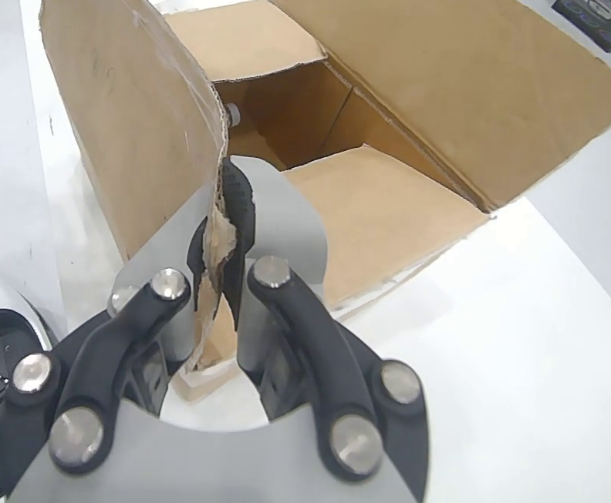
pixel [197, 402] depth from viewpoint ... 338 millimetres.
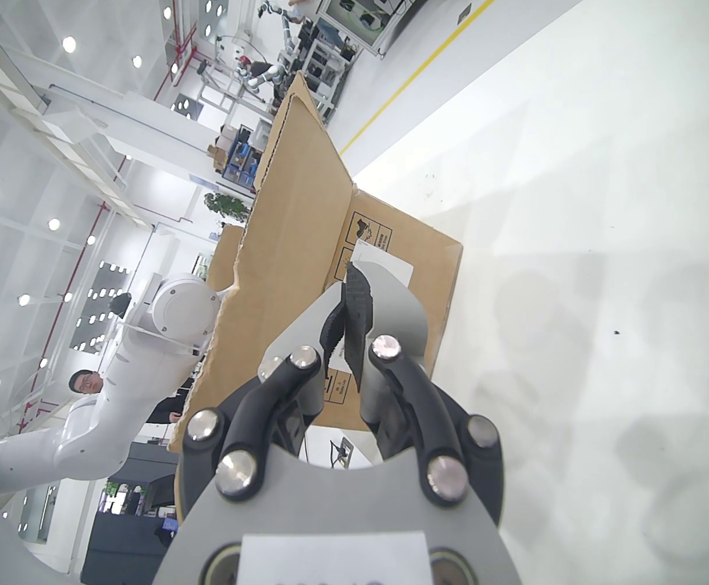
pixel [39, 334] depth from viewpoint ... 6041 millimetres.
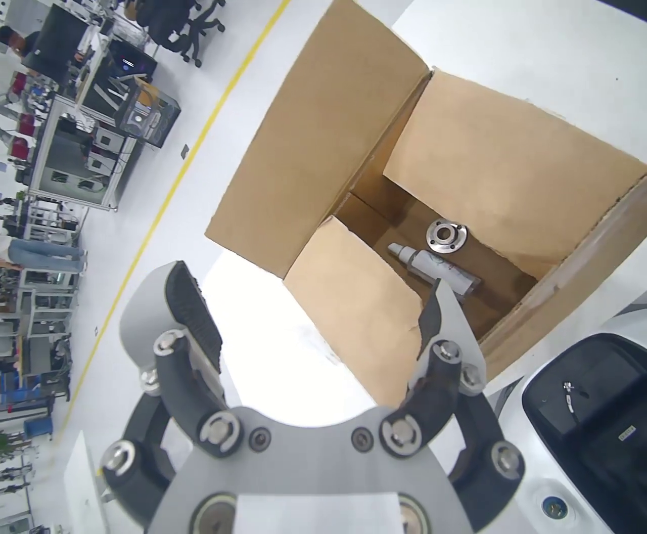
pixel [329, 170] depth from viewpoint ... 297 millimetres.
